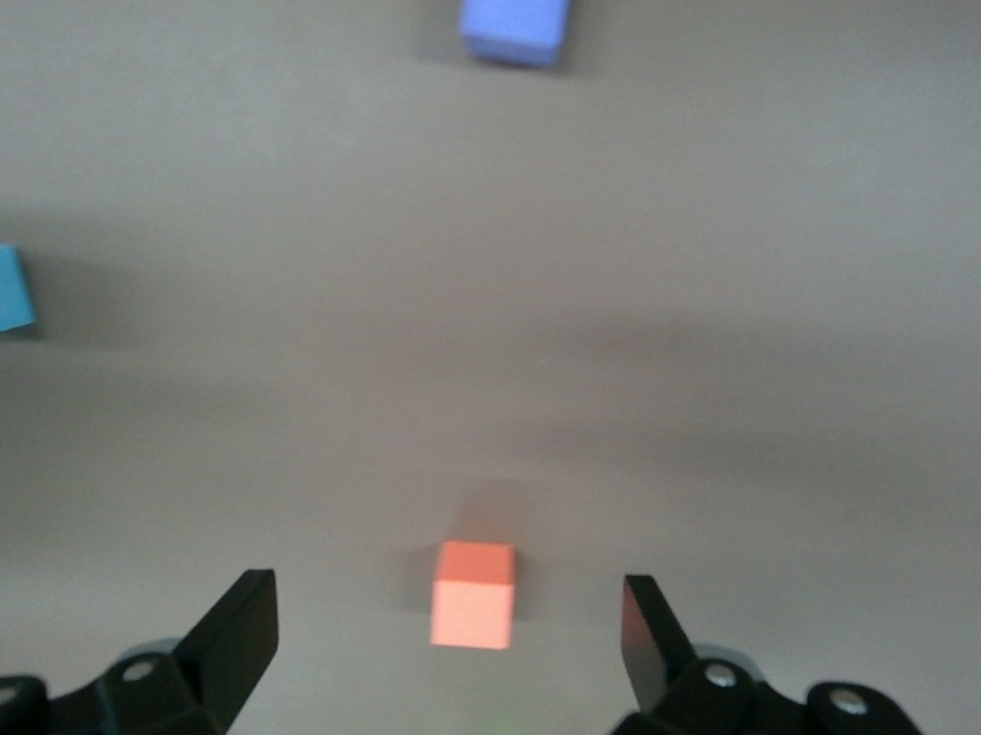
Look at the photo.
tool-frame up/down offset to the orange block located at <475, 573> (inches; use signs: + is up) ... -6
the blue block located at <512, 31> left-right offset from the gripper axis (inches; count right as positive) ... +1
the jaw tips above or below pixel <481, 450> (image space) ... below
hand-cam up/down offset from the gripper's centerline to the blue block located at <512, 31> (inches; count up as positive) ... +10
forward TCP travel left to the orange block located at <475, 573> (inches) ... 12
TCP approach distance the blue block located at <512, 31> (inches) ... 9
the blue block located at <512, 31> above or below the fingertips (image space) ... above
